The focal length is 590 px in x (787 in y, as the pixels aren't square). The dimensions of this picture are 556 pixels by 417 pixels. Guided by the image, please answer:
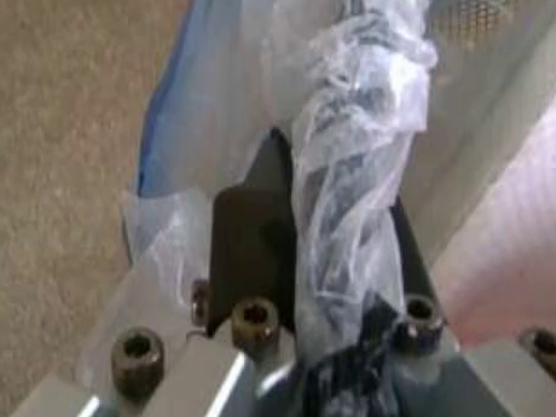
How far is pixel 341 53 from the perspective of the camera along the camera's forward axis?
11.5cm

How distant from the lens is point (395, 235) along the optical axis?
113 mm

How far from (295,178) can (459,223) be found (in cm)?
7.9

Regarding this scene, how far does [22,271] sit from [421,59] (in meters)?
0.373

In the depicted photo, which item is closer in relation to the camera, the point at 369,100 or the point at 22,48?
the point at 369,100

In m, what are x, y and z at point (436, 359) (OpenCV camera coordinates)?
(0.027, 0.019, 0.103)

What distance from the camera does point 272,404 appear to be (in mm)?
100

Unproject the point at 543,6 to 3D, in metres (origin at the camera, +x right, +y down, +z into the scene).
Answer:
(0.078, -0.045, 0.176)

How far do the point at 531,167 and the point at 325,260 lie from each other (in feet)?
0.310

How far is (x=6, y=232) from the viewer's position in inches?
16.62

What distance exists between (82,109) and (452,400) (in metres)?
0.439

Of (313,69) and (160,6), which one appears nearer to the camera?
(313,69)

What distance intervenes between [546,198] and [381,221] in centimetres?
9.0

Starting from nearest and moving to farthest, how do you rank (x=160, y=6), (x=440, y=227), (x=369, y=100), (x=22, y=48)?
(x=369, y=100) → (x=440, y=227) → (x=22, y=48) → (x=160, y=6)

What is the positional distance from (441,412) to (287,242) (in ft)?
0.120

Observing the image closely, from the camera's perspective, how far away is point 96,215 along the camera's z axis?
17.95 inches

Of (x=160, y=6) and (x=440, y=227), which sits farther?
(x=160, y=6)

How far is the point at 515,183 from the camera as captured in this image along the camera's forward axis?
175 millimetres

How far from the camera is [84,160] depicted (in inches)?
18.36

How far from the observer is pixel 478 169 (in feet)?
0.570

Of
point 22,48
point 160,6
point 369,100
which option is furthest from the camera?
point 160,6

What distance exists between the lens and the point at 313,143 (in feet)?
0.364

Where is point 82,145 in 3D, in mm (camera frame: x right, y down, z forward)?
(-159, -39, 470)
